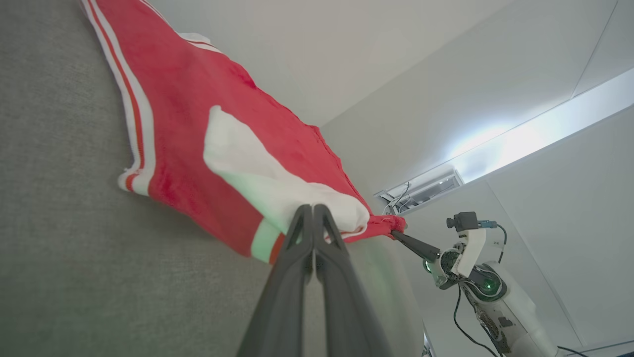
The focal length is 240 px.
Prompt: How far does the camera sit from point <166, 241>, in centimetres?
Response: 15.1 centimetres

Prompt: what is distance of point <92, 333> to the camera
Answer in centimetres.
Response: 10.5 centimetres

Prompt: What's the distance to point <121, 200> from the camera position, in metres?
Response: 0.141 metres

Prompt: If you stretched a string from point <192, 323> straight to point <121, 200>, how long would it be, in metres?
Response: 0.084 metres

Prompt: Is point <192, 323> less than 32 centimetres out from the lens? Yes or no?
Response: Yes

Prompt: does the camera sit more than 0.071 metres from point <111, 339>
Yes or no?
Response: Yes

